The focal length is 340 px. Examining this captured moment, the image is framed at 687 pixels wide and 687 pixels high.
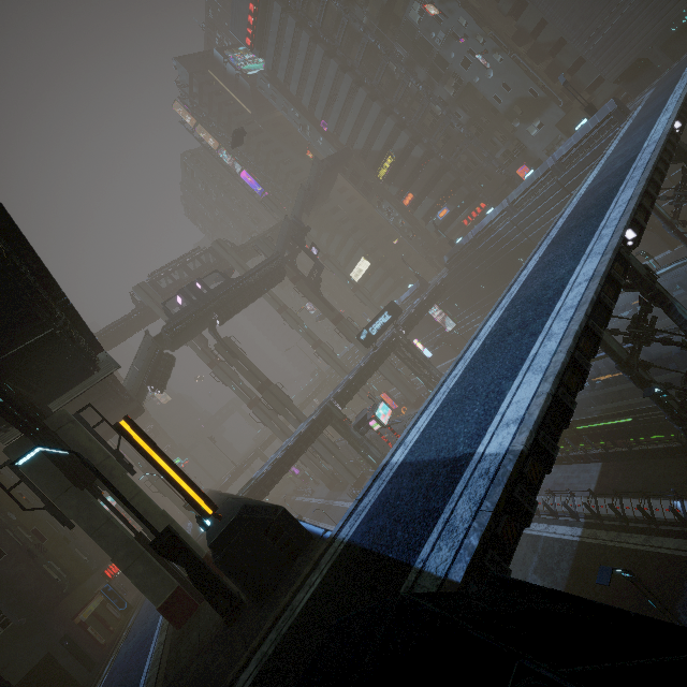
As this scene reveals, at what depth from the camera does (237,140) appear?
51.9 m

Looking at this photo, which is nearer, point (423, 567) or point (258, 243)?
point (423, 567)

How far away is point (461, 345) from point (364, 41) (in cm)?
4640

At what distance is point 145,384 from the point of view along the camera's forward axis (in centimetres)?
3619

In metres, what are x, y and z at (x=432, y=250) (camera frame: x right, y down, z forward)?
(16.58, -17.38, 64.31)

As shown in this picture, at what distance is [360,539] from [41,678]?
23565mm

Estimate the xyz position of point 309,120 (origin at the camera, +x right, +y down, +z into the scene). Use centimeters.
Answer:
(-612, -4034, 6222)

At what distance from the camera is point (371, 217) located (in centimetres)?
7862

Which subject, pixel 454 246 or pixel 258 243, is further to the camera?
pixel 258 243

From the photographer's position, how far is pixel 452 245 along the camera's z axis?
163 ft

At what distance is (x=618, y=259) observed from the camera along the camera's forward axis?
1102cm

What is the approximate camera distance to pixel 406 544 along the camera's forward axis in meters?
5.86

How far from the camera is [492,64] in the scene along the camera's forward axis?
42.2m

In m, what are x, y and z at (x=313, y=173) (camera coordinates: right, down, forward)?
(-4.79, -27.58, 55.69)

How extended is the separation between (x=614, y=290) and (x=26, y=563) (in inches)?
1207

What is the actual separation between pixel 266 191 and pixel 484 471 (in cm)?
8276

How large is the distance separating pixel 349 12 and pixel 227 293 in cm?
4181

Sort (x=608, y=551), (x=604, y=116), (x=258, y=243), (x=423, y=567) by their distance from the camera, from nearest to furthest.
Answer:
(x=423, y=567), (x=608, y=551), (x=604, y=116), (x=258, y=243)

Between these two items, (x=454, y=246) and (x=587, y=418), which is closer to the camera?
(x=587, y=418)

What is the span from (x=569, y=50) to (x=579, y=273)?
4622cm

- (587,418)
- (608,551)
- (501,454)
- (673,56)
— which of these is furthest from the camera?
(673,56)

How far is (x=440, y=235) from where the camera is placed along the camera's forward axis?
58.2 metres

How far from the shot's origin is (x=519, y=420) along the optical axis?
20.4 ft
